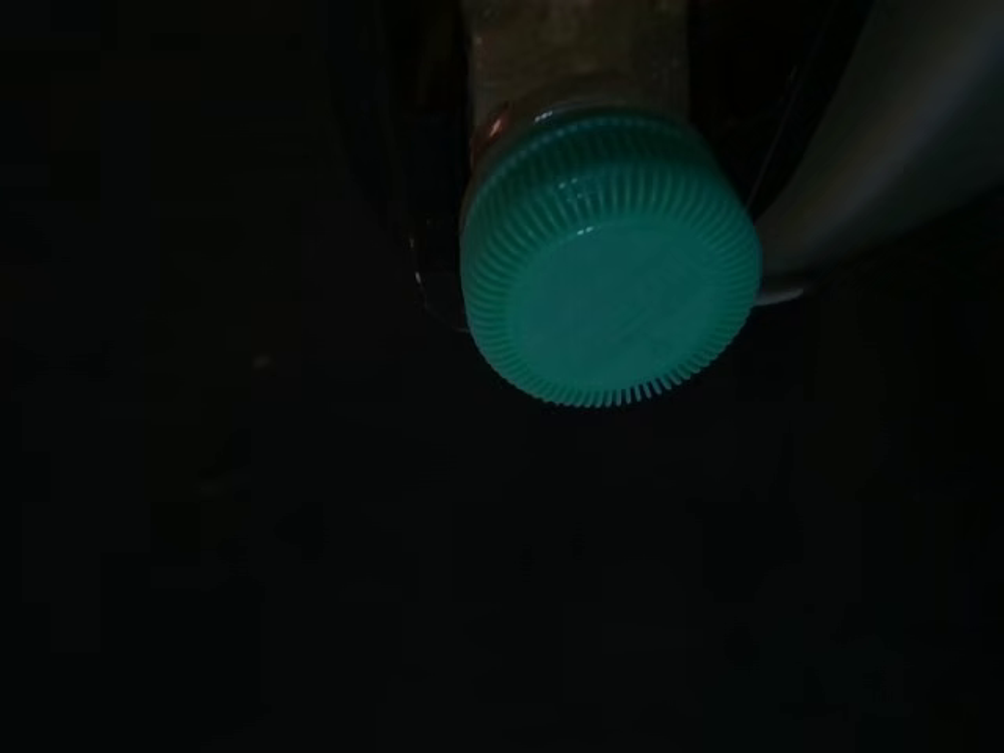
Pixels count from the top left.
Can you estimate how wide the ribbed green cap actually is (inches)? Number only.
1.3
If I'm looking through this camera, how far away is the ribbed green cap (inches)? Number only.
2.6
